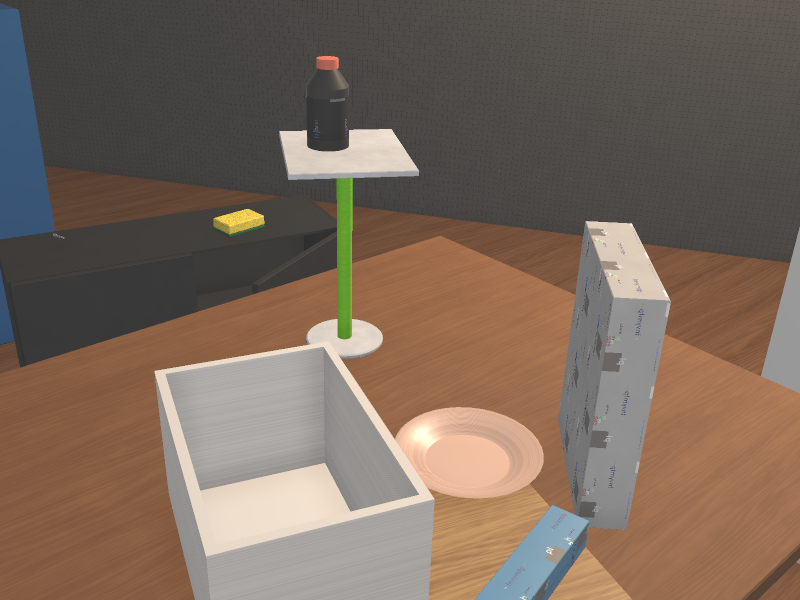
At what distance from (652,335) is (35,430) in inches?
30.90

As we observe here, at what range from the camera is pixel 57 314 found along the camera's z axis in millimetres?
1593

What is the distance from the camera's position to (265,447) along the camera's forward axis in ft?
3.29

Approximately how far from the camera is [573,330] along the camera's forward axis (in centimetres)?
106.1

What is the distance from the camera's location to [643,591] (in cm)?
87.5

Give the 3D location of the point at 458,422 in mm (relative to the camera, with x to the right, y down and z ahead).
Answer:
(78, 164, 1119)

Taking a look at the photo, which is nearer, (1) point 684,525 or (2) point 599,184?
(1) point 684,525

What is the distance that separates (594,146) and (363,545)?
9.483ft

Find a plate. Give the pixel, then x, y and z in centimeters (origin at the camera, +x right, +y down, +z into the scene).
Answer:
(471, 452), at (9.2, 19.6, 107.3)

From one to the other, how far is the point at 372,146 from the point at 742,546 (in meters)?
0.71

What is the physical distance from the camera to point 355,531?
28.24 inches

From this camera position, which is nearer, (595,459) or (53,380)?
(595,459)

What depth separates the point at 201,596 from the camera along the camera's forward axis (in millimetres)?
765

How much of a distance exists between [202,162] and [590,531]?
329.9cm

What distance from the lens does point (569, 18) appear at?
3.19m

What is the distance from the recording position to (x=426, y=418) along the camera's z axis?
3.653 ft

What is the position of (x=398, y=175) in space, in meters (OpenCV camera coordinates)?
(-0.002, -0.166, 1.116)

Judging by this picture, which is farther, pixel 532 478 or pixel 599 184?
pixel 599 184
